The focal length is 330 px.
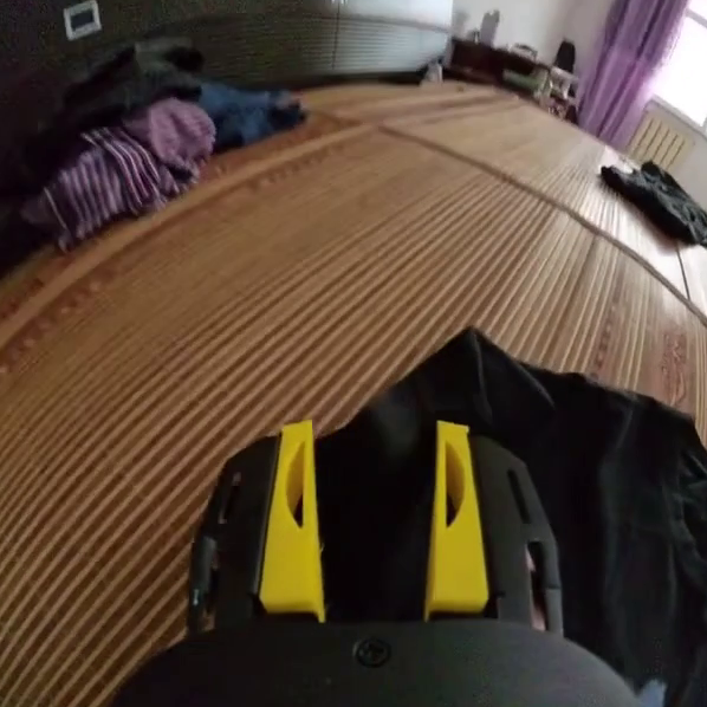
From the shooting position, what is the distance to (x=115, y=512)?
4.77 inches

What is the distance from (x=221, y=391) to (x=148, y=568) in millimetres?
90

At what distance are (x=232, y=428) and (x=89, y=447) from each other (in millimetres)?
82

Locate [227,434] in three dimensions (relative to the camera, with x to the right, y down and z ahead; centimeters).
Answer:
(-6.0, 3.7, 14.9)

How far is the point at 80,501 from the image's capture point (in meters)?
0.12

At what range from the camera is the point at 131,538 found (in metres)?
0.12

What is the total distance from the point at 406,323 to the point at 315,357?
0.06 meters

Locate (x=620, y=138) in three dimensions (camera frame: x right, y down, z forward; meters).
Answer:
(2.657, -2.293, 2.366)

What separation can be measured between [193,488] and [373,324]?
12.9 cm

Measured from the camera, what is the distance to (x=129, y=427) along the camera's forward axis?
0.483 feet

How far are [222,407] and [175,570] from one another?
0.08 metres

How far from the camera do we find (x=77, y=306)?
19.8 centimetres

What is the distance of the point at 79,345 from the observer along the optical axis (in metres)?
0.18

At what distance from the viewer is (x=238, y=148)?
37.3 cm

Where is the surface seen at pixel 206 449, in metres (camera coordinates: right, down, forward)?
(-0.069, 0.043, 0.143)

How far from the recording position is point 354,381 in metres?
0.17

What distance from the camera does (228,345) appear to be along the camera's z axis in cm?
18.1
